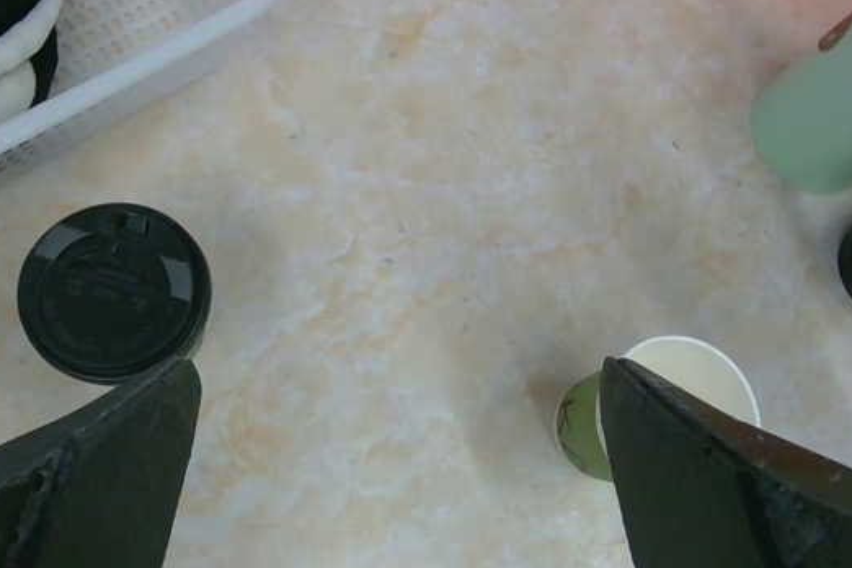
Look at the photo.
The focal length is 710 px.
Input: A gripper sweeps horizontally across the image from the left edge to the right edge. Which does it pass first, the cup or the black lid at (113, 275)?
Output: the black lid
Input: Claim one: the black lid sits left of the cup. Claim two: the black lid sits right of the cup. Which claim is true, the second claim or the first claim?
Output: the first claim
